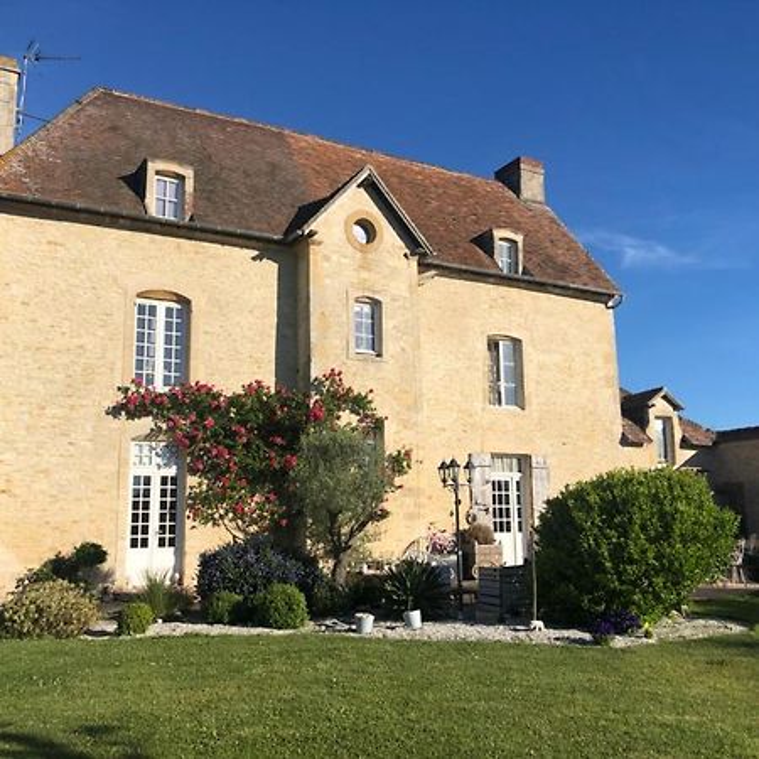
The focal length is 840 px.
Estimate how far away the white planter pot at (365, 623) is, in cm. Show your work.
Opposite edges: (364, 612), (364, 635)
Real size ≈ 30.7 cm
Apparent size = 635 − 612 = 23 px
Depth = focal length × real size ÷ apparent size = 840 × 30.7 ÷ 23 = 1121.2 cm
